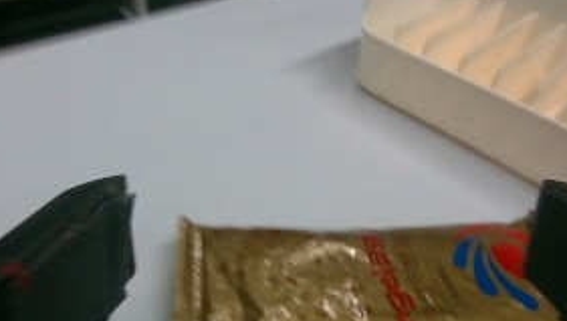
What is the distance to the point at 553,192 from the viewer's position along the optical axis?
8.3cm

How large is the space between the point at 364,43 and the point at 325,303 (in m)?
0.21

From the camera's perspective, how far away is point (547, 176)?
0.27m

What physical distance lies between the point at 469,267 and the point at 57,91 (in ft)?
0.95

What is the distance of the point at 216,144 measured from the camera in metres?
0.29

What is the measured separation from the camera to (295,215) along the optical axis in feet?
0.80

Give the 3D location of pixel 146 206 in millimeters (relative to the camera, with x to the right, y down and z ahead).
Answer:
(-75, 26, 239)

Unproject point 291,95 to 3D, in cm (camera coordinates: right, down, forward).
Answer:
(0.6, -4.9, 34.0)

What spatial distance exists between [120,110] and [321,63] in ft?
0.57

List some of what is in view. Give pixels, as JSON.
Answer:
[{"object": "tray", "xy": [545, 69]}]

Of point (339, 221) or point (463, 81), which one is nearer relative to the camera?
point (339, 221)

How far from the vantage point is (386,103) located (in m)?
0.34

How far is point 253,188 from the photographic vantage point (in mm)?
258

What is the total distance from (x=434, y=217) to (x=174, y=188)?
15.2 cm

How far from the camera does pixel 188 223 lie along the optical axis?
206mm

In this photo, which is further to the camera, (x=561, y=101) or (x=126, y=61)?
(x=126, y=61)

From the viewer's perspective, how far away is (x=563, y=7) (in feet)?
1.11

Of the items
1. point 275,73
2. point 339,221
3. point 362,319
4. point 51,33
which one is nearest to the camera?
point 362,319
